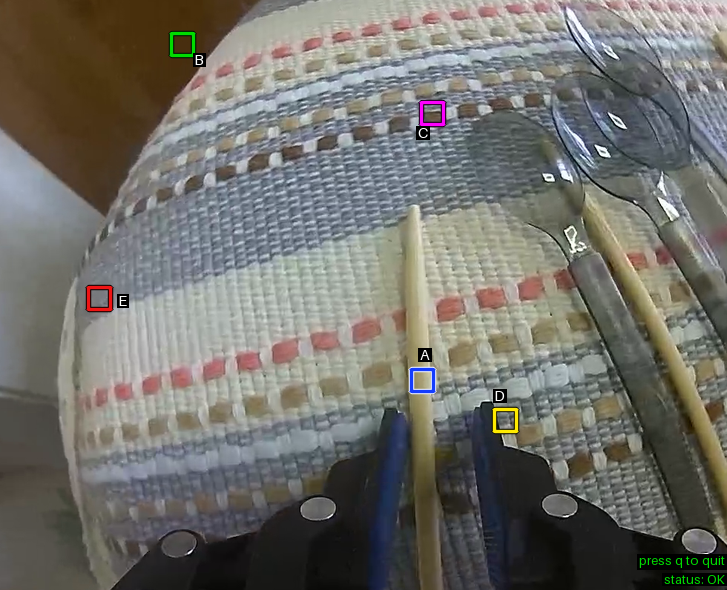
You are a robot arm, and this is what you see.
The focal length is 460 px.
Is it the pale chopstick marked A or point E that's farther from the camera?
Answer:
The farther one is point E.
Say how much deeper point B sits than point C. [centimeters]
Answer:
19.4 centimeters, approximately.
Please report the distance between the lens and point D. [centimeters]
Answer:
I'd estimate 12.3 centimeters.
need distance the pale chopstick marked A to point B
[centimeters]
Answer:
Just about 38.3 centimeters.
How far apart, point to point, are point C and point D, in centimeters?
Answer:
10.8 centimeters
